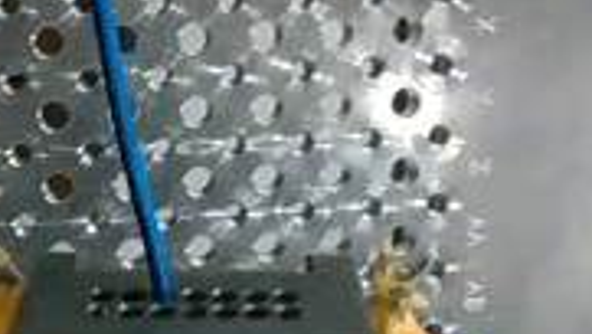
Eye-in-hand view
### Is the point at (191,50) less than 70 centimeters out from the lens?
Yep

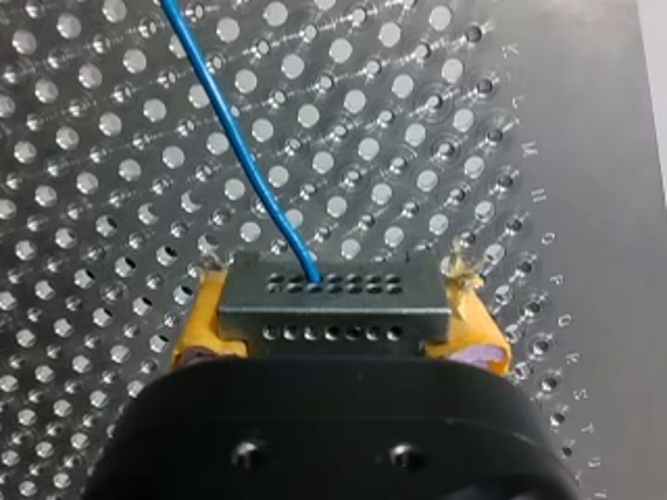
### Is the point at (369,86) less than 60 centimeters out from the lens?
Yep

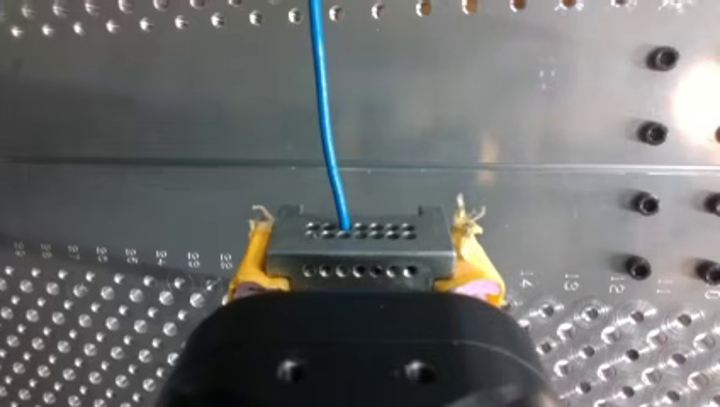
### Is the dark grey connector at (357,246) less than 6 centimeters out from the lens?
Nope

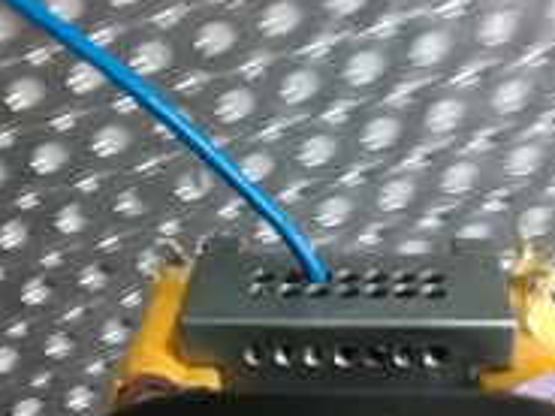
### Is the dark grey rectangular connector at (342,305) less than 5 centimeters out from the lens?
Nope

